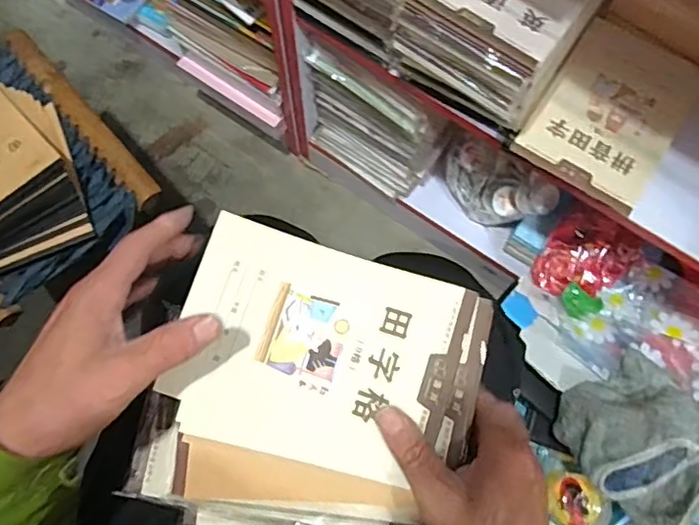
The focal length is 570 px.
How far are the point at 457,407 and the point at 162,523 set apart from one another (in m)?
0.244

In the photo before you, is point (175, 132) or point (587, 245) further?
point (175, 132)

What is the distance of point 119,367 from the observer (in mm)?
312

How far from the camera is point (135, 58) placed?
1043 millimetres

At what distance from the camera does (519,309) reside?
2.574 ft

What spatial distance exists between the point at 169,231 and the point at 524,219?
59.5 centimetres

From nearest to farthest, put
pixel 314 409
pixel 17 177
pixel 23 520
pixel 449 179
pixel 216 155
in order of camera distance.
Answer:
pixel 23 520 → pixel 314 409 → pixel 17 177 → pixel 449 179 → pixel 216 155

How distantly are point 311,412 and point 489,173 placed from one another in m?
0.582

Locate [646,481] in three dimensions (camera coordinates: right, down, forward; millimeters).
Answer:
(327, 241, 659)

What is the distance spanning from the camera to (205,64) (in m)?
0.921

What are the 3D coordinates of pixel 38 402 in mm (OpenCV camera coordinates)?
(-167, 75, 302)

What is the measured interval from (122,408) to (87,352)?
0.036m

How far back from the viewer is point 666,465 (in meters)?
0.668

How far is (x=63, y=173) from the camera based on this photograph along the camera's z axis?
632 mm

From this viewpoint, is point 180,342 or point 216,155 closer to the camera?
point 180,342

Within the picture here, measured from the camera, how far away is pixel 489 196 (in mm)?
856

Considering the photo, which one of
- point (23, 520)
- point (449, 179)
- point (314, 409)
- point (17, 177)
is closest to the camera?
point (23, 520)

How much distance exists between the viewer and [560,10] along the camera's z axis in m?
0.515

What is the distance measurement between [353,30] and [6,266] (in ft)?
1.550

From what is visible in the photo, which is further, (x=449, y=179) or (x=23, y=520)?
(x=449, y=179)

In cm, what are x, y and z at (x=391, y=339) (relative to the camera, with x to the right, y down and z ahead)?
(2.8, 5.2, 39.8)

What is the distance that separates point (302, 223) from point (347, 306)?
1.915ft

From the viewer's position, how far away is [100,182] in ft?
2.224
